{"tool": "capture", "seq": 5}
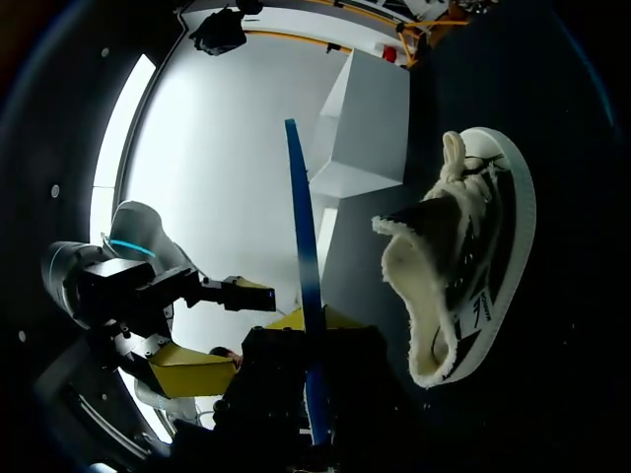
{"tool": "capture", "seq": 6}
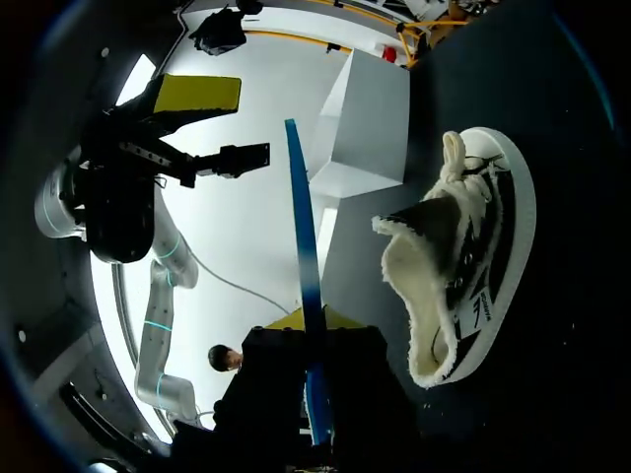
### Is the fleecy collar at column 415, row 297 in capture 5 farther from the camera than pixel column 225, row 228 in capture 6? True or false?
false

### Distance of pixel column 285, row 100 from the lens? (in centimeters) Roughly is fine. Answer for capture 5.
about 142 cm

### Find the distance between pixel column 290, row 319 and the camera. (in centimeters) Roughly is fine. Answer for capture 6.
about 9 cm

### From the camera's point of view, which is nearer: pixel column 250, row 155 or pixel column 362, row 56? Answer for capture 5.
pixel column 362, row 56

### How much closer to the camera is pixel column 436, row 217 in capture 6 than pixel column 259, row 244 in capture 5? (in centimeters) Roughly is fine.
141 cm

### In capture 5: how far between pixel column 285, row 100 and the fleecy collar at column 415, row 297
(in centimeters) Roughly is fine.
about 172 cm

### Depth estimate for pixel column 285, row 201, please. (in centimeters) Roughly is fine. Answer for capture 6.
about 154 cm

